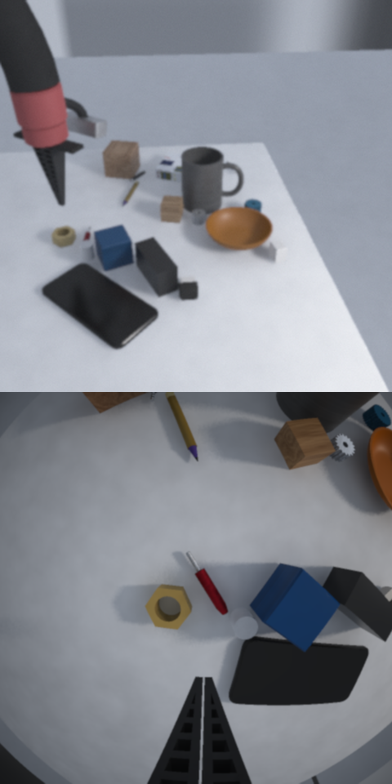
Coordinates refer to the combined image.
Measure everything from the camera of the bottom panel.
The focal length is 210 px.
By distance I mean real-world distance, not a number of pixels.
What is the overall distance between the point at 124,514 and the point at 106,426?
3.87 inches

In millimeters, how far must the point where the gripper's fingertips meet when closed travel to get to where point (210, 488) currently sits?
143

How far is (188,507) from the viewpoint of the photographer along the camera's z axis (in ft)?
0.538

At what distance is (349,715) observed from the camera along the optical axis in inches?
8.01

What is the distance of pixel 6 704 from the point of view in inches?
8.93

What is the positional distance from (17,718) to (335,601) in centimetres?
49.2

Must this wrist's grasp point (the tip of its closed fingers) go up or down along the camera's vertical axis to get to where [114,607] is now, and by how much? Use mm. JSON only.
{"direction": "up", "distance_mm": 27}

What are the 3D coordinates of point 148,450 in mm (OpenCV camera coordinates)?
(-42, -120, 155)

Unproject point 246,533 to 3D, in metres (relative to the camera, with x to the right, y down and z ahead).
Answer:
(0.041, -0.045, 0.166)

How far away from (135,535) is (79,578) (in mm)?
69

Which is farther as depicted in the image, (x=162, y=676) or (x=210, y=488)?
(x=162, y=676)

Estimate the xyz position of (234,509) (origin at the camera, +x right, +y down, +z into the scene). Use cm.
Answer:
(3.2, -6.5, 16.3)

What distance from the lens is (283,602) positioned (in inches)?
5.13

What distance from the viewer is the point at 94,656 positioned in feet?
0.634

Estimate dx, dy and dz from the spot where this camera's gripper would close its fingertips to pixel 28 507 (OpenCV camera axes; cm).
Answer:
(-18.5, -13.2, 7.0)

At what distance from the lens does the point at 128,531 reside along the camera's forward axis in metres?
0.169

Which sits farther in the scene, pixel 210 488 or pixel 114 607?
pixel 114 607

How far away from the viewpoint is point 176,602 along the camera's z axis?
179mm

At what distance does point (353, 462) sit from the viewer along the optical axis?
0.480 ft

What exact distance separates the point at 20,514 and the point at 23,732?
39.1 centimetres

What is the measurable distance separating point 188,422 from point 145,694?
26.9 cm

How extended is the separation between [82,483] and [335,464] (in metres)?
0.242

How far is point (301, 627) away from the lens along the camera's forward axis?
0.133m
